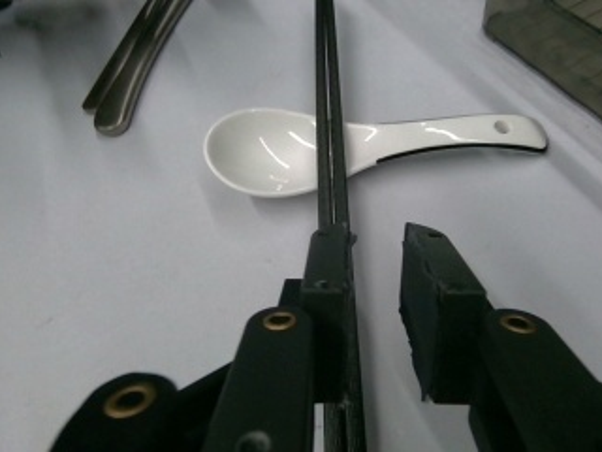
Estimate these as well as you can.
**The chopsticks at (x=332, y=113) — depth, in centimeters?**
16.8 cm

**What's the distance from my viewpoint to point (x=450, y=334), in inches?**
2.8 in

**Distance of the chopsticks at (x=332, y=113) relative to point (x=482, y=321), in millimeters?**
119 mm

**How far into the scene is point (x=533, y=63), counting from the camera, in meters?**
0.173 m

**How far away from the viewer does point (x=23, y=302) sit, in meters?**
0.174 m

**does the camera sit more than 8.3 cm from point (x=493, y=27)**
Yes

